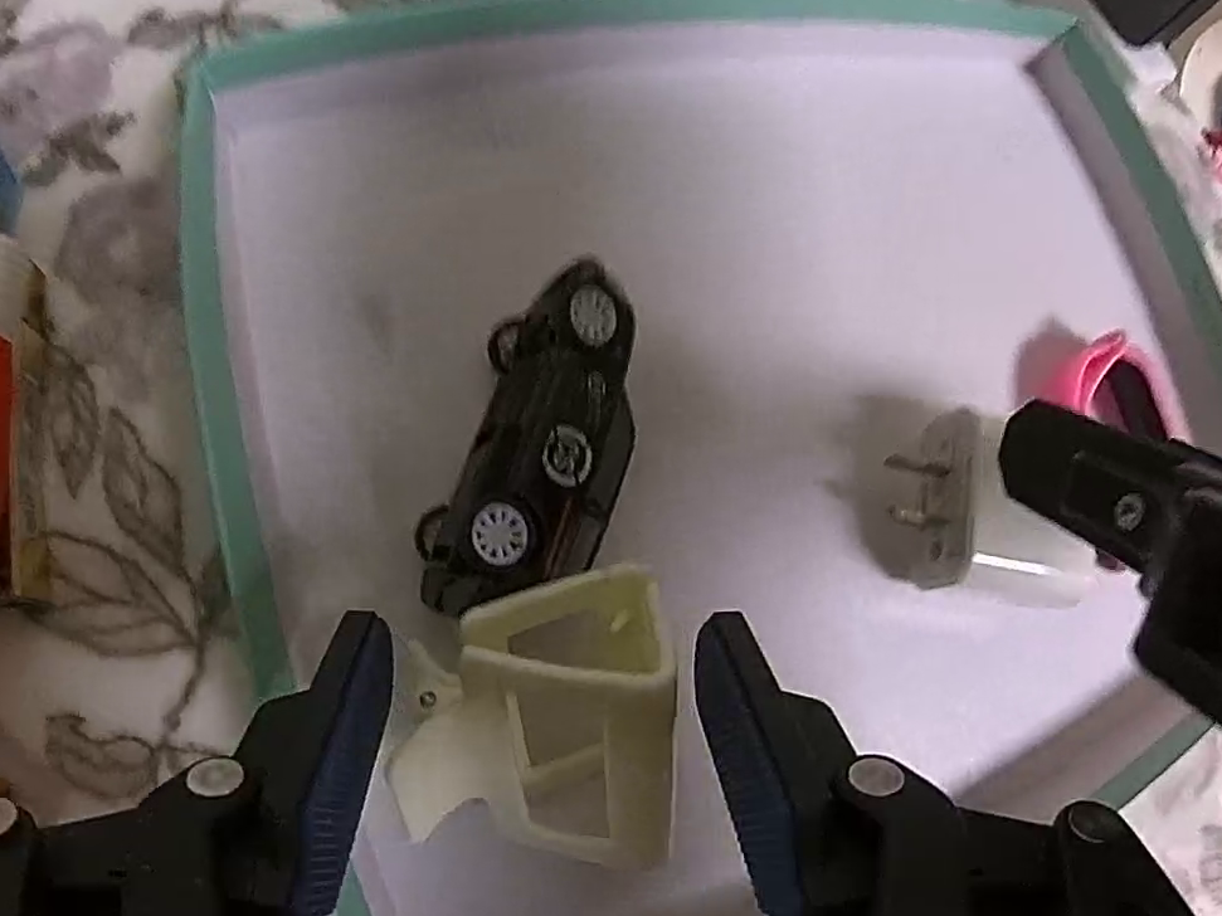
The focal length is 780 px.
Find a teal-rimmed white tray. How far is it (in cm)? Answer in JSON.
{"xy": [203, 326], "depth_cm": 14.1}
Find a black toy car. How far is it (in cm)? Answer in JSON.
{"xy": [543, 452], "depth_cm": 13.6}
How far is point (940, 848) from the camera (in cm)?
6.2
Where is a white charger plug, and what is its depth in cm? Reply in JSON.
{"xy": [955, 515], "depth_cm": 15.3}
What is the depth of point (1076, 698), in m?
0.172
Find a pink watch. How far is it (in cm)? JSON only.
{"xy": [1094, 376], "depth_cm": 17.8}
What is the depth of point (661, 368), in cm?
17.7
